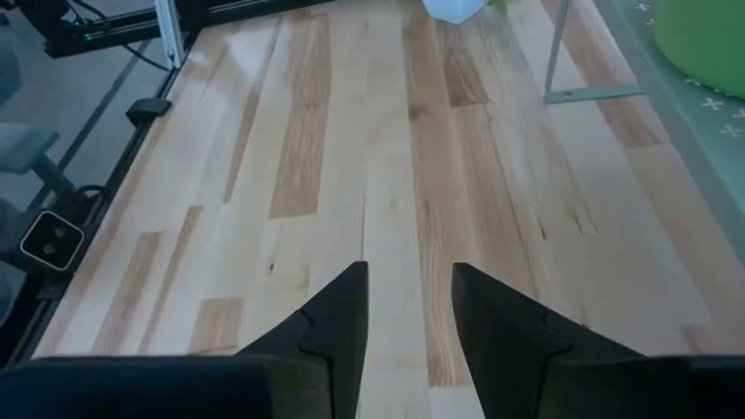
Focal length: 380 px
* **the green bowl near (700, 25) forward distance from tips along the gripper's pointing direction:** 6.6 cm
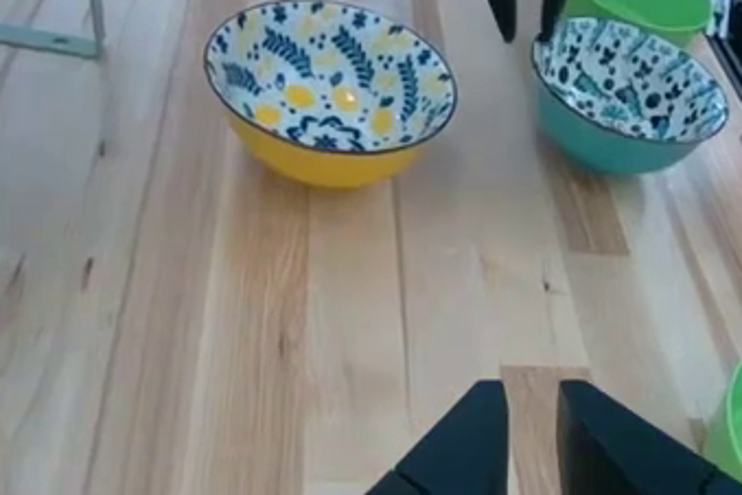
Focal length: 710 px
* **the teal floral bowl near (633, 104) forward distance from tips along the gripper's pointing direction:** 38.1 cm
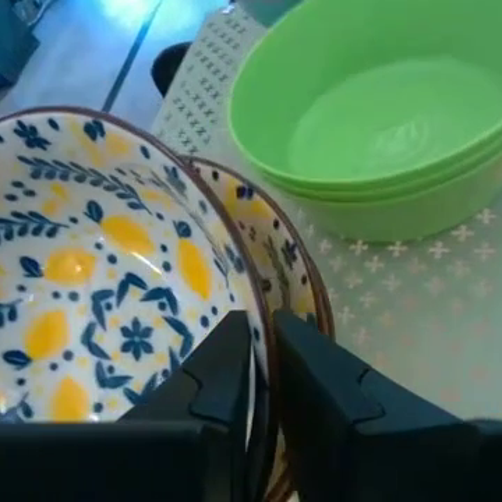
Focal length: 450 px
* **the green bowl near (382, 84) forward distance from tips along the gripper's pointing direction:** 12.7 cm
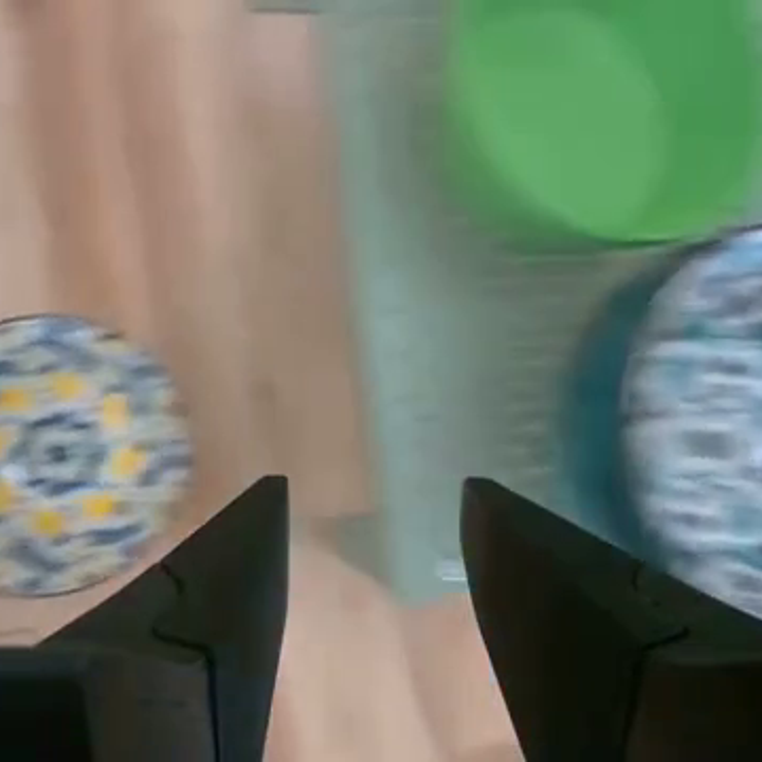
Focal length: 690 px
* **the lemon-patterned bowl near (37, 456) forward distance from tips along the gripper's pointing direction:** 20.9 cm
